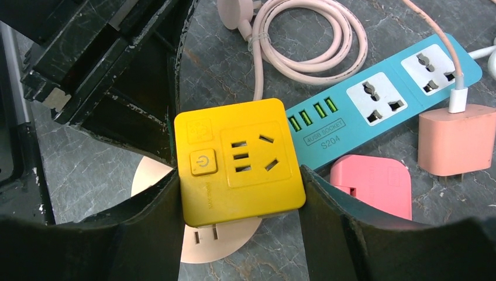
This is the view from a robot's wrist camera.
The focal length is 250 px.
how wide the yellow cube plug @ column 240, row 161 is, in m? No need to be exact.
Something like 0.06 m.
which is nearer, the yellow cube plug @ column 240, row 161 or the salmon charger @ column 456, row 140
Should be the yellow cube plug.
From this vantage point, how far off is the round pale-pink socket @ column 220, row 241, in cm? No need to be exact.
Looks like 18 cm.
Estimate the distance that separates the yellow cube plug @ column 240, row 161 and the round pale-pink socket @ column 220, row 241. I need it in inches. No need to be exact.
They're about 3 in apart.
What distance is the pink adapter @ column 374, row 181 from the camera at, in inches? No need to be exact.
7 in.
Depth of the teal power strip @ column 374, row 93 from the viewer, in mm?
The teal power strip @ column 374, row 93 sits about 191 mm away.
